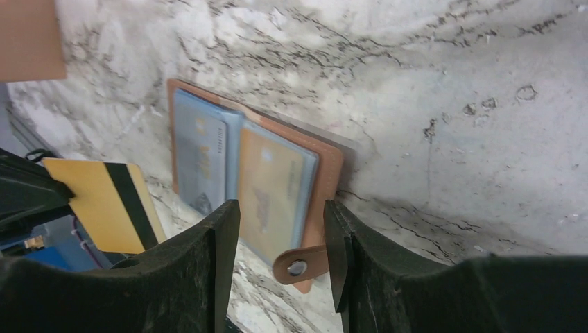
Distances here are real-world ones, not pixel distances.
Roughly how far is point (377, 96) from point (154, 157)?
0.23 metres

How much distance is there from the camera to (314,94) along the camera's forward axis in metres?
0.16

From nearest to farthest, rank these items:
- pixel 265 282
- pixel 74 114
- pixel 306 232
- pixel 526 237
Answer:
pixel 526 237 < pixel 306 232 < pixel 265 282 < pixel 74 114

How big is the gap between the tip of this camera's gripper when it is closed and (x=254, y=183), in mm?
50

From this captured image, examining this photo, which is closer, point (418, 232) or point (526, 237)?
point (526, 237)

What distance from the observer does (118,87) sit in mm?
294

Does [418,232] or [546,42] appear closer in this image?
[546,42]

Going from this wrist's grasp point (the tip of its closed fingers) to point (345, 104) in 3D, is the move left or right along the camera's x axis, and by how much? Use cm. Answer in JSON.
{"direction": "right", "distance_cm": 3.2}

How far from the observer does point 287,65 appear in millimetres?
168

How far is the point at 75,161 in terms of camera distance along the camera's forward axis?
16.5cm

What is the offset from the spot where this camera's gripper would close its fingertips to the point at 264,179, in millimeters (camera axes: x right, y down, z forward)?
(-13, -12, 38)

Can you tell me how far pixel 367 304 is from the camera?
0.222 ft

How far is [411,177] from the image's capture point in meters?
0.14

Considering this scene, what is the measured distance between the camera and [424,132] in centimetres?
13.5

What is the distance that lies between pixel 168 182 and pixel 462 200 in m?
0.25

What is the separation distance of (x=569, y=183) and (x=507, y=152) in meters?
0.02

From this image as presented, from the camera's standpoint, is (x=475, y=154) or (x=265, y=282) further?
(x=265, y=282)

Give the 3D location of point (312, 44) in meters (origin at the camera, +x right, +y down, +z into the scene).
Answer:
(0.008, -0.064, 0.154)

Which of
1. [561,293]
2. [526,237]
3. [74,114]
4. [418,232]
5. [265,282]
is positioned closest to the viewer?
[561,293]

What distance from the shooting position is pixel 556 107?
0.344ft

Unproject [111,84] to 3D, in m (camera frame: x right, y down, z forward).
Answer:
(-0.186, -0.085, 0.300)

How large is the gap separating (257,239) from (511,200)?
0.494ft

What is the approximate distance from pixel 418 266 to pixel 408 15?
4.11 inches

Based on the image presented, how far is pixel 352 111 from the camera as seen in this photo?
15.2 cm

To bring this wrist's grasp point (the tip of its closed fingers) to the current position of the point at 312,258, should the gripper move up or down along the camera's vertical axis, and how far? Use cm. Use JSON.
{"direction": "down", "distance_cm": 2.6}

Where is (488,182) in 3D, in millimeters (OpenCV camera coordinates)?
(80, 6, 125)

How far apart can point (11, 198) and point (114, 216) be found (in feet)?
0.17
